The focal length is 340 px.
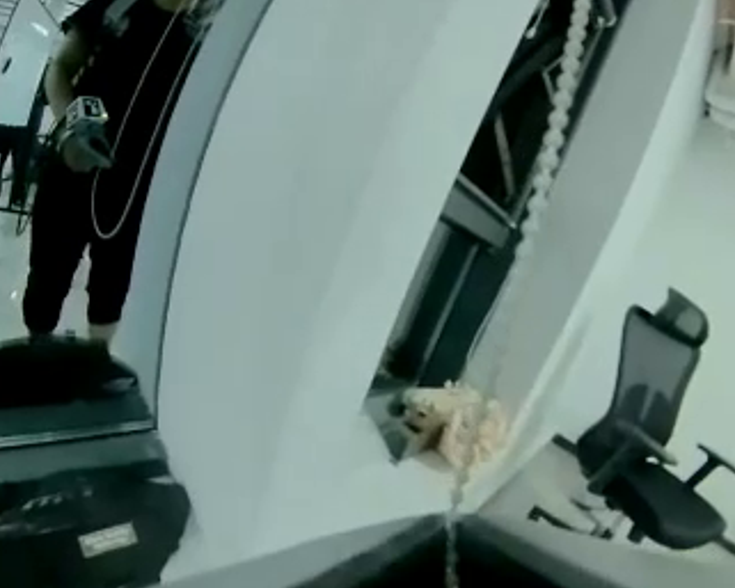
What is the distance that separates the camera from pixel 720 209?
4.506 feet

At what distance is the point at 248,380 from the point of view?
0.994ft

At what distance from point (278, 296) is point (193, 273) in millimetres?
200

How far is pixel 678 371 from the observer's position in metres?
0.920

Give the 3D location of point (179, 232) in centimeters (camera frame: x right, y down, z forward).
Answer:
(-26.5, -9.1, 47.6)

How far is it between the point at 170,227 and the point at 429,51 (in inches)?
18.08

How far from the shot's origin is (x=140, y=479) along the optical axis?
1.209 ft

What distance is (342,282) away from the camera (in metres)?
0.246

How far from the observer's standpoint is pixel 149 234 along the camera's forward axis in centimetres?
61.1

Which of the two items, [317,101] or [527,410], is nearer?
[317,101]

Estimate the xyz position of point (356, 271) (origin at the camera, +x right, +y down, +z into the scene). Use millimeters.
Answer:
(-8, -17, 249)

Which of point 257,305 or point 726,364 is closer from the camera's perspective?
point 257,305

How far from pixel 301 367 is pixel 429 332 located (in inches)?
32.36

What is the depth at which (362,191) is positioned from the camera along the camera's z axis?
0.751ft

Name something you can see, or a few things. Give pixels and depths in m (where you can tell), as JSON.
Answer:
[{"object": "office chair", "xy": [665, 433], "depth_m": 0.898}, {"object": "chain", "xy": [548, 159]}]

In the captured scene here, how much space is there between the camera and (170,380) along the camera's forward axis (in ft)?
1.505

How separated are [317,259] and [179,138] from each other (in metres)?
0.491

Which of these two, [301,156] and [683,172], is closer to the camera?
[301,156]
